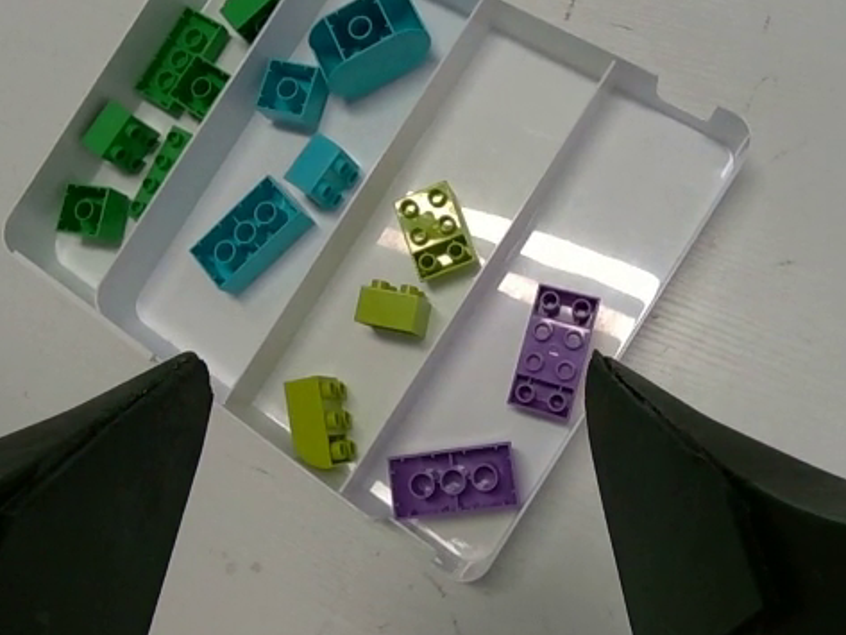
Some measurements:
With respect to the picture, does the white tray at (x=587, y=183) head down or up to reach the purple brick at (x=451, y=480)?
Down
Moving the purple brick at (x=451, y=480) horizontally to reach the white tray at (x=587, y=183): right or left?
Right
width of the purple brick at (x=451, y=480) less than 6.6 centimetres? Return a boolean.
True
